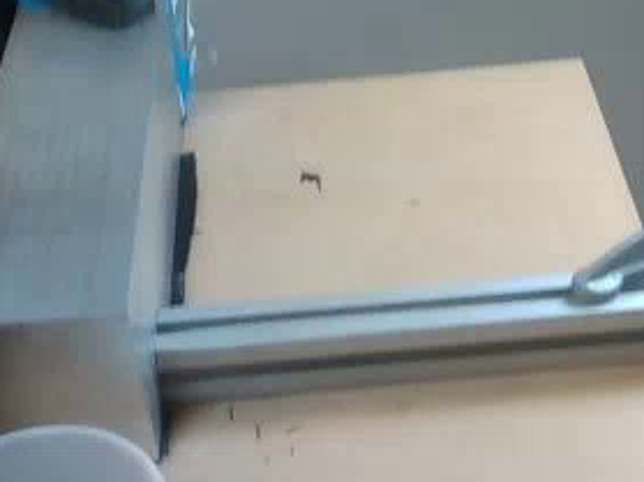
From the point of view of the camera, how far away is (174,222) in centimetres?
68.5

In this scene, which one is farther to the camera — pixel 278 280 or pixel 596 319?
pixel 278 280

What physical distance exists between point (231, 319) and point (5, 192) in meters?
0.11

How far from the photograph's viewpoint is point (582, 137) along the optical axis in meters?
0.74

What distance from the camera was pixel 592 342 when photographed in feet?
1.93

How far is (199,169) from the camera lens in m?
0.74

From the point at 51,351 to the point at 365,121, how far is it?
295 mm

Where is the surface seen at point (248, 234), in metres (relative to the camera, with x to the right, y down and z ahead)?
(-0.036, -0.003, 0.690)

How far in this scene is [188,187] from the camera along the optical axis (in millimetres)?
721

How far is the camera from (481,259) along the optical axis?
0.66 meters

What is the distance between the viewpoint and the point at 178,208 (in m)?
0.71

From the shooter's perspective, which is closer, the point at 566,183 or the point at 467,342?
the point at 467,342

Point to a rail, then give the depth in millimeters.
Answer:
[444, 317], 580 millimeters

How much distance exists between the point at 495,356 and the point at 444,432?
0.04 meters

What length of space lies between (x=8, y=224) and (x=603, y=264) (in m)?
0.24

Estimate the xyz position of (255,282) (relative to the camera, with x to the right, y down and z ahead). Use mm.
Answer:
(-31, 19, 658)

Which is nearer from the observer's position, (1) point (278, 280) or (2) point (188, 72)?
(1) point (278, 280)

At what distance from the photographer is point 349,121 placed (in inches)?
30.38
